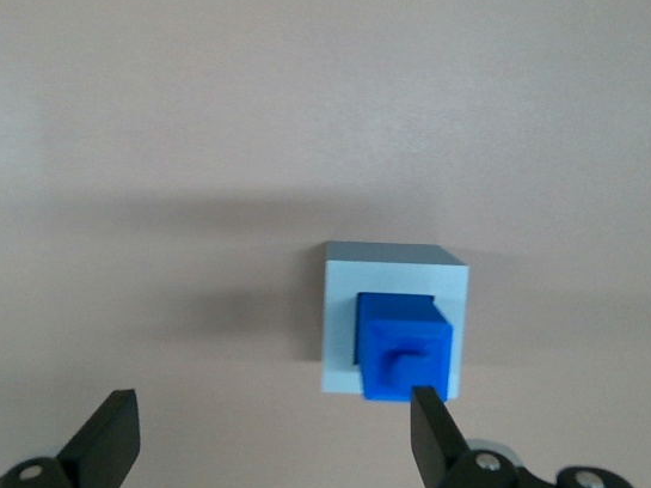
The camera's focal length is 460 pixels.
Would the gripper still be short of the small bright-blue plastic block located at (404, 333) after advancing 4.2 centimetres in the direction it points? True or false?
True
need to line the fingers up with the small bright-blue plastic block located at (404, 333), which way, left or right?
Easy: right.
